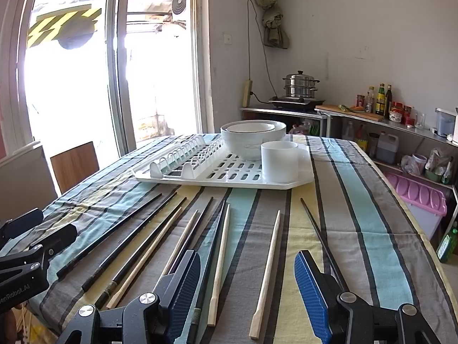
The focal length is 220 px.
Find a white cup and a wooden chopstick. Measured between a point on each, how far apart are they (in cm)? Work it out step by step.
White cup: pixel (279, 155), depth ≈ 35.9 cm
Wooden chopstick: pixel (258, 317), depth ≈ 17.3 cm
Gap across the image ≈ 18.4 cm
Depth gap = 35.9 − 17.3 = 18.6 cm
Straight-line distance = √(gap across the image² + depth gap²) = √(18.4² + 18.6²) = 26.2 cm
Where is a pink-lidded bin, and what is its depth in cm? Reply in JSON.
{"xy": [427, 201], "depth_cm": 101.3}
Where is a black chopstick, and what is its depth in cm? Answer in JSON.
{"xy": [86, 285], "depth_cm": 18.9}
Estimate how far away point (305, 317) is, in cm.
17.3
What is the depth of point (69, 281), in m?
0.191
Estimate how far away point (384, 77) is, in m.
1.219
